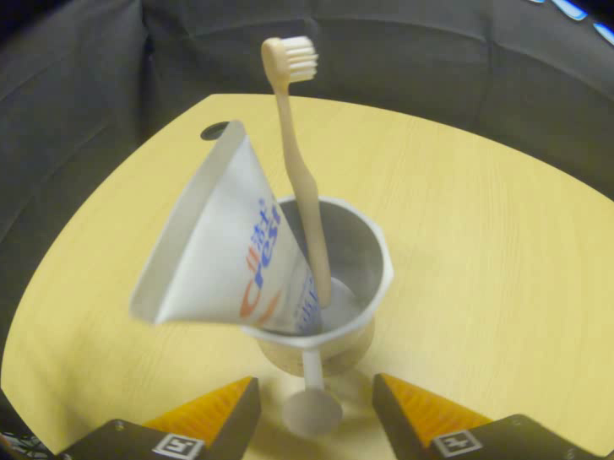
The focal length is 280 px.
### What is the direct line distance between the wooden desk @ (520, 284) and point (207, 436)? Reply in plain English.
Roughly 10.4 inches in a straight line.

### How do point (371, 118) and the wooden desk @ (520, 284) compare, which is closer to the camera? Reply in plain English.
The closer one is the wooden desk @ (520, 284).

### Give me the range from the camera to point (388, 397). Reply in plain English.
Approximately 4.3 inches.

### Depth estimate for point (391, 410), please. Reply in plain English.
Approximately 3.9 inches.

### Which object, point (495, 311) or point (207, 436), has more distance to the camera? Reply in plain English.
My answer is point (495, 311).

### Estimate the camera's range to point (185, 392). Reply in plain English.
Roughly 6.2 inches.

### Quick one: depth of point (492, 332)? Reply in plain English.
Close to 6.5 inches.

